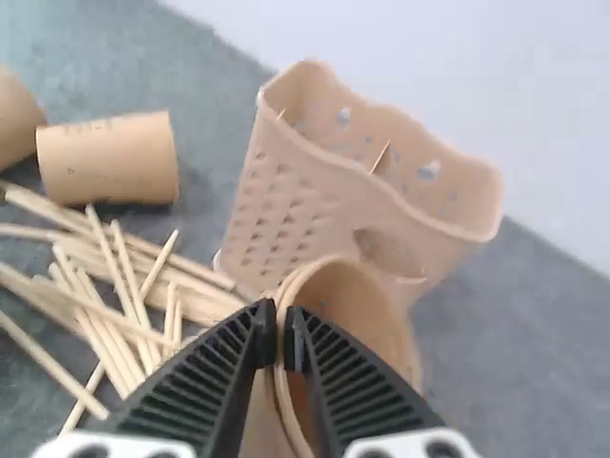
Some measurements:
Measured from the camera, the farther of the beige slotted basket near (362, 200) and the point at (529, 363) is the point at (529, 363).
The beige slotted basket near (362, 200) lies at a distance from the point at (572, 33) of about 326mm.
Relative to the camera, the point at (572, 33) sits at a depth of 407mm.
The direct distance between the point at (288, 174) and the point at (119, 218) works out to 156mm.
When the point at (429, 53) and the point at (288, 174) are compared by camera distance, the farther is the point at (429, 53).
